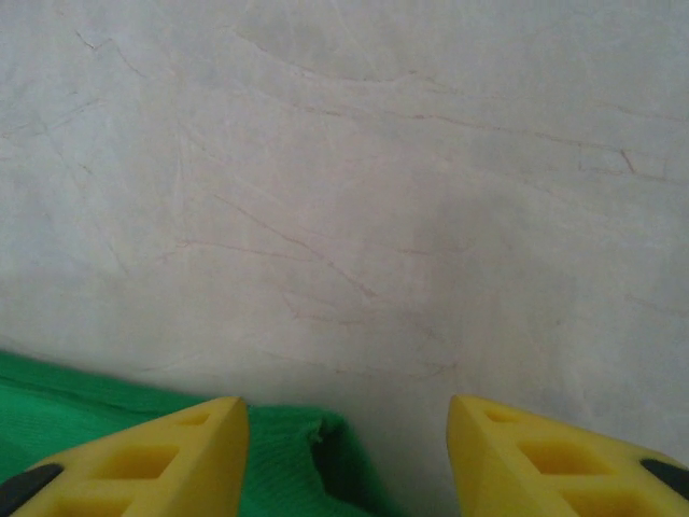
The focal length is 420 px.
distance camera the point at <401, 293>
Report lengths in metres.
Close to 0.112 m.
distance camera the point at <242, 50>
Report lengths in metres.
Close to 0.121 m.
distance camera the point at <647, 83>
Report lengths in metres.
Close to 0.095 m.
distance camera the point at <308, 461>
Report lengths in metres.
Close to 0.107 m.
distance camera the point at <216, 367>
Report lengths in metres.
Close to 0.128 m.
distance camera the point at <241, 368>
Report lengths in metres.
Close to 0.126 m.
